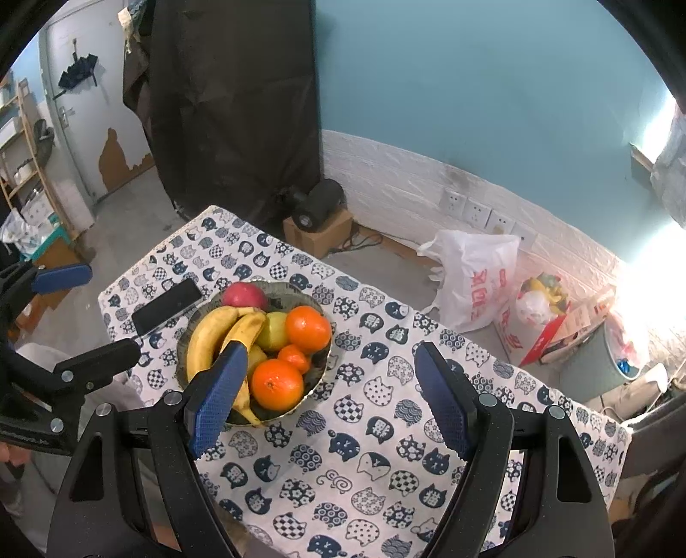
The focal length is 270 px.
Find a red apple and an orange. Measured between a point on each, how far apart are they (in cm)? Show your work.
Red apple: at (239, 295), depth ≈ 38.7 cm
Orange: at (308, 330), depth ≈ 33.0 cm
Gap in the image plane ≈ 11.8 cm
Depth gap = 38.7 − 33.0 = 5.7 cm
Distance = √(gap in the image plane² + depth gap²) = √(11.8² + 5.7²) = 13.1 cm
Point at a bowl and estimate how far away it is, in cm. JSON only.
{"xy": [284, 297], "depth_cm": 46.6}
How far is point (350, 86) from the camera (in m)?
0.715
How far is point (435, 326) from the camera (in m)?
0.389
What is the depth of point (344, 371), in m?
0.360
